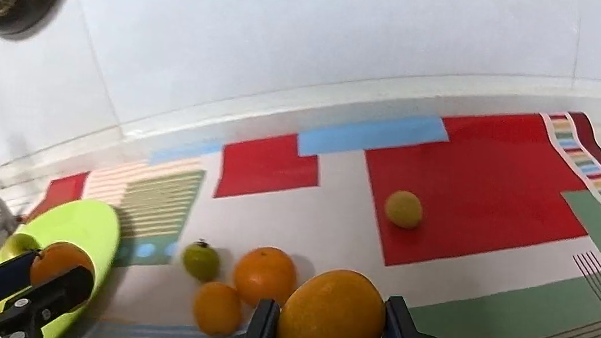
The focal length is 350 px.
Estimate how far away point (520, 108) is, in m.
0.37
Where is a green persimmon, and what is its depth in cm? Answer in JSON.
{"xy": [201, 260], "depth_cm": 24.3}
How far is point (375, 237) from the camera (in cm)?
27.1
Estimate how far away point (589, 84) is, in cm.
36.0
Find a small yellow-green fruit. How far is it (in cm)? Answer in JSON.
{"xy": [404, 209], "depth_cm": 26.4}
